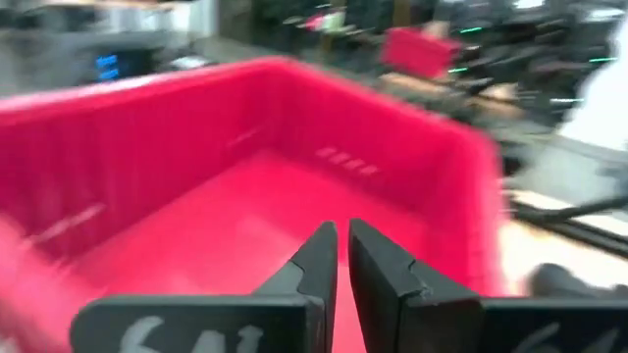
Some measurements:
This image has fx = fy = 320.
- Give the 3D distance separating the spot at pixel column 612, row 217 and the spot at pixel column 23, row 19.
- 155.9 in
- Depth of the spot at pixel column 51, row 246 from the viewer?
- 13.7 in
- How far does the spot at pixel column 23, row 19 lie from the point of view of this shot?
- 103.7 in
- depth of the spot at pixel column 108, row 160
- 14.6 in
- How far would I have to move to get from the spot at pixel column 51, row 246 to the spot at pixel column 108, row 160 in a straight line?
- 4.4 in
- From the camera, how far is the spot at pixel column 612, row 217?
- 31.7 in
